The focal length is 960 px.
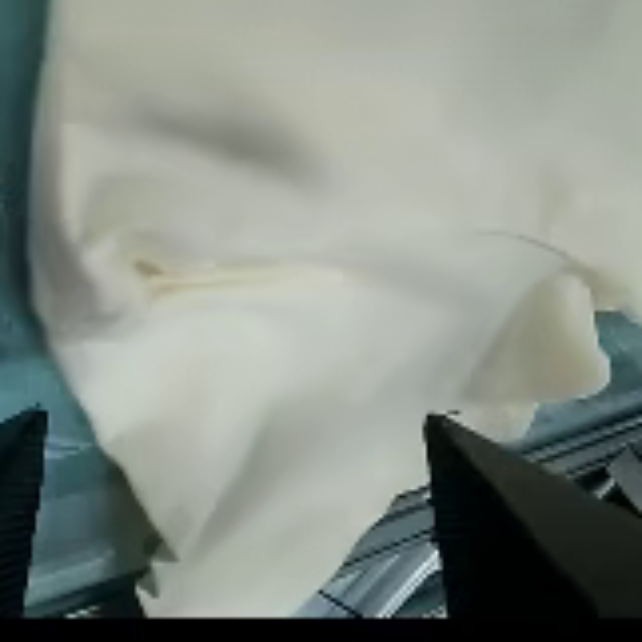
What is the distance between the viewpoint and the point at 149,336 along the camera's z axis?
0.664 feet

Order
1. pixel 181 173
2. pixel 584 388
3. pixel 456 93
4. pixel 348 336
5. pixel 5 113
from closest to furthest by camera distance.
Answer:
pixel 5 113
pixel 181 173
pixel 456 93
pixel 348 336
pixel 584 388

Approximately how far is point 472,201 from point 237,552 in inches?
5.04

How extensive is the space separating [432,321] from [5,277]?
0.158 m

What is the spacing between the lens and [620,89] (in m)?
0.270

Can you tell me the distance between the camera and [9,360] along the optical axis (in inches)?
7.01

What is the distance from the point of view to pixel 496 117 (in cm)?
23.6

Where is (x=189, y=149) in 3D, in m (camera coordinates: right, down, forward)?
(-0.024, -0.031, 0.170)

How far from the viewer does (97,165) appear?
0.513ft

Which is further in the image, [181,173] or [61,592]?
[61,592]

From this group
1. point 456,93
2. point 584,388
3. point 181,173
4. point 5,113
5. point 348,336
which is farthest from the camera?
point 584,388

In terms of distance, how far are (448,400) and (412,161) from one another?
0.464ft

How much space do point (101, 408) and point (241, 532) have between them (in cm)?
9.2

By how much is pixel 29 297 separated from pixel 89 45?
52 mm

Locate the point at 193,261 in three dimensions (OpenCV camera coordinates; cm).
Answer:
(-2.6, -1.2, 19.3)

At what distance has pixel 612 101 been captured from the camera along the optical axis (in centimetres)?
27.2

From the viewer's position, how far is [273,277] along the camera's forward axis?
8.58 inches

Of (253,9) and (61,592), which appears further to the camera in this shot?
(61,592)

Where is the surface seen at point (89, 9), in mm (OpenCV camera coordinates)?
(-33, -44, 133)

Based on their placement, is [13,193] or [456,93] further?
[456,93]

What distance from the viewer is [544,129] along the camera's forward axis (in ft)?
0.844

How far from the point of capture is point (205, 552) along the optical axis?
0.283 metres

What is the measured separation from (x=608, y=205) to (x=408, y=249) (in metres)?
0.107
